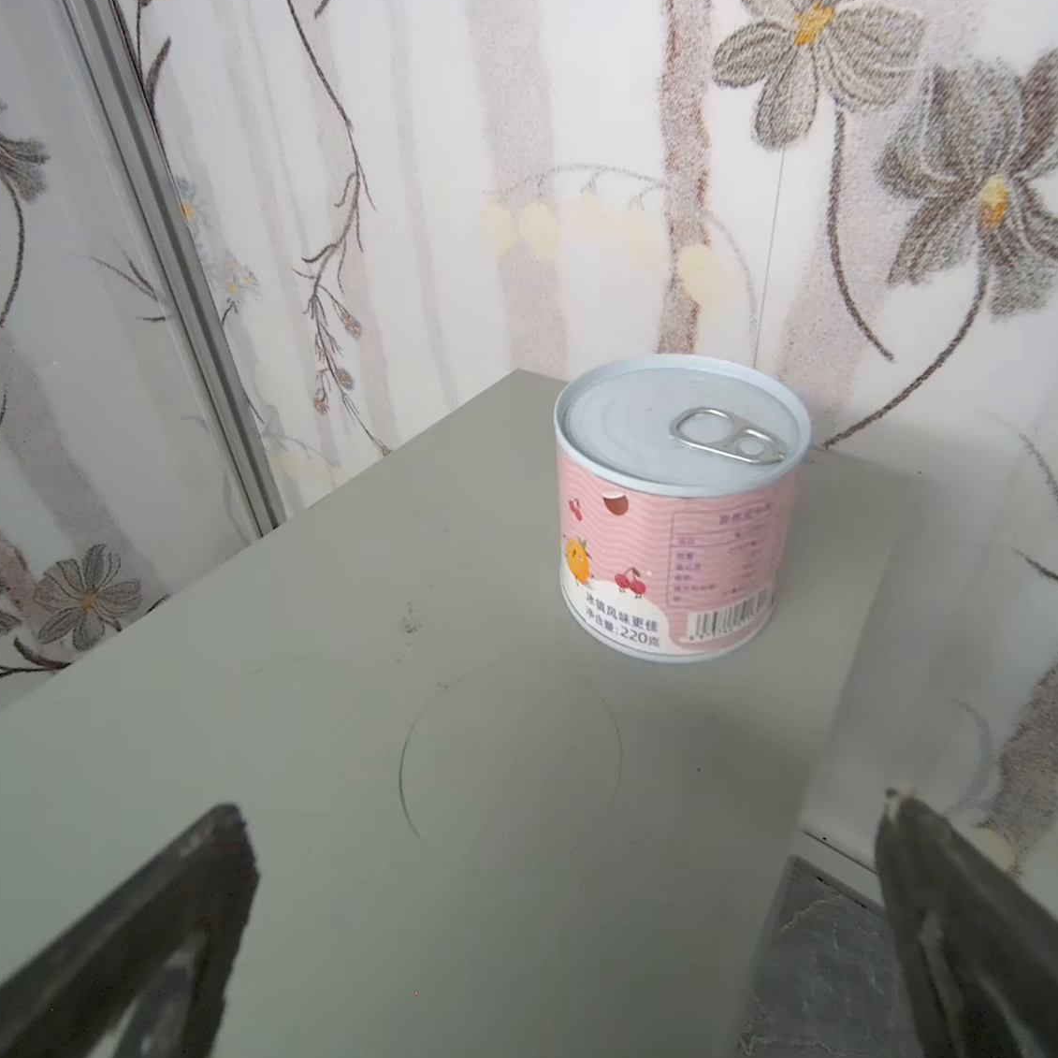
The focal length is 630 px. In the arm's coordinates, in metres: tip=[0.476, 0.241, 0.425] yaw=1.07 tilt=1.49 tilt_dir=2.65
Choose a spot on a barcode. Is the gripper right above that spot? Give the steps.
Barcode: at (711, 625)
Going straight down, the gripper lands at: (568, 1028)
Error right in the image ≈ 0.043 m
Error up in the image ≈ 0.085 m
Image right, in the arm's axes = (cos(yaw), sin(yaw)) = (cos(1.07), sin(1.07)) = (0.480, 0.877)
Image up, in the arm's axes = (-sin(yaw), cos(yaw)) = (-0.877, 0.480)
Move = error right * image right + error up * image up = 0.043 * (0.480, 0.877) + 0.085 * (-0.877, 0.480) = (-0.054, 0.079) m
New position = tip + move = (0.476, 0.241) + (-0.054, 0.079) = (0.422, 0.320) m
Distance to move = sqrt((-0.054)^2 + 0.079^2) = 0.096 m
Lined up (within 0.02 m)? 0.096 >= 0.02, so no
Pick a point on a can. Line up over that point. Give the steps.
Can: at (686, 434)
Going straight down, the gripper lands at: (568, 1028)
Error right in the image ≈ 0.037 m
Error up in the image ≈ 0.109 m
Image right, in the arm's axes = (cos(yaw), sin(yaw)) = (cos(1.07), sin(1.07)) = (0.480, 0.877)
Image up, in the arm's axes = (-sin(yaw), cos(yaw)) = (-0.877, 0.480)
Move = error right * image right + error up * image up = 0.037 * (0.480, 0.877) + 0.109 * (-0.877, 0.480) = (-0.078, 0.085) m
New position = tip + move = (0.476, 0.241) + (-0.078, 0.085) = (0.398, 0.326) m
Distance to move = sqrt((-0.078)^2 + 0.085^2) = 0.115 m
Lined up before the move (within 0.02 m)? 0.115 >= 0.02, so no
